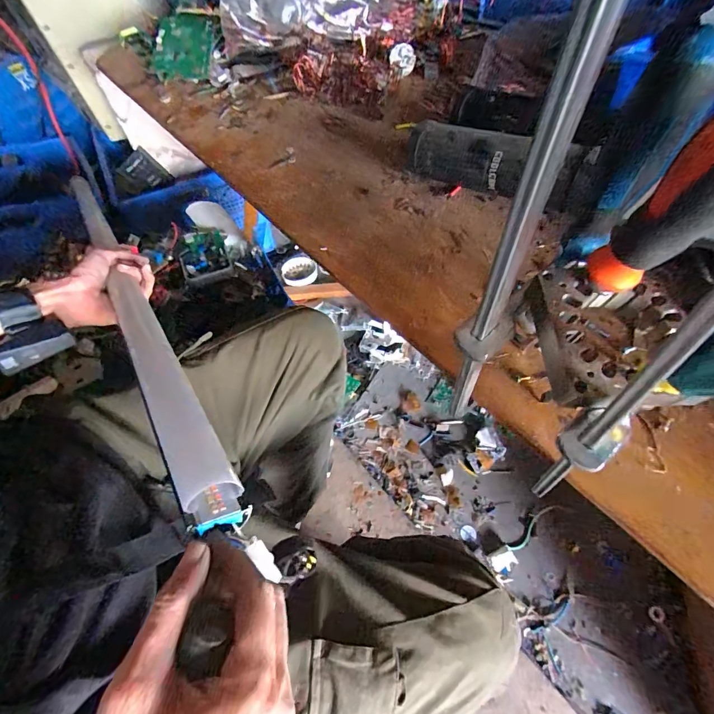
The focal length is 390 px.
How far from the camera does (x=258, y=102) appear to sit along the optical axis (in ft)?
1.895

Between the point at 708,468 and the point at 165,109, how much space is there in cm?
75.4

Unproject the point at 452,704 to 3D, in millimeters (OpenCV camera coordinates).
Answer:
(84, 305, 343)

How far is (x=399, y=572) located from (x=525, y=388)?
236 mm

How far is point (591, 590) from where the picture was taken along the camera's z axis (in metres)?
0.818

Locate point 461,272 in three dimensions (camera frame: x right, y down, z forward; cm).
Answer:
(9.3, -7.6, 34.9)

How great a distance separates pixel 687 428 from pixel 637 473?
4.9 cm

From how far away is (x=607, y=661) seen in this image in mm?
755

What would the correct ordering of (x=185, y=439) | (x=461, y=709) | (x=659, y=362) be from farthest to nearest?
1. (x=461, y=709)
2. (x=185, y=439)
3. (x=659, y=362)

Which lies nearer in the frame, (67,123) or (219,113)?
(219,113)

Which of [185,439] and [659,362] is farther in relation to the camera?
[185,439]

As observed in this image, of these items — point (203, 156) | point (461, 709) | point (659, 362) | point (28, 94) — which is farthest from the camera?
point (28, 94)

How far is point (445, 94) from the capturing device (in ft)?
1.762

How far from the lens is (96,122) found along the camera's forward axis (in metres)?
1.370

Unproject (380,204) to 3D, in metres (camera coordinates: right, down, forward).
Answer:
(0.025, -0.162, 0.416)

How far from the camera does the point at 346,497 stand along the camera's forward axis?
3.037 feet

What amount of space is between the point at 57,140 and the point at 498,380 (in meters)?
1.819

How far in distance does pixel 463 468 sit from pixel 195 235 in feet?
2.689

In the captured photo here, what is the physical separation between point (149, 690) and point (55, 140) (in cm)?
183.8

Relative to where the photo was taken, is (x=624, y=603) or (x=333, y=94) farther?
(x=624, y=603)

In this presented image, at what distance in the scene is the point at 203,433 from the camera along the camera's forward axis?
27.5 centimetres

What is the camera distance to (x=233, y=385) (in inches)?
19.81

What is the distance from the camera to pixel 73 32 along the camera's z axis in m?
1.128
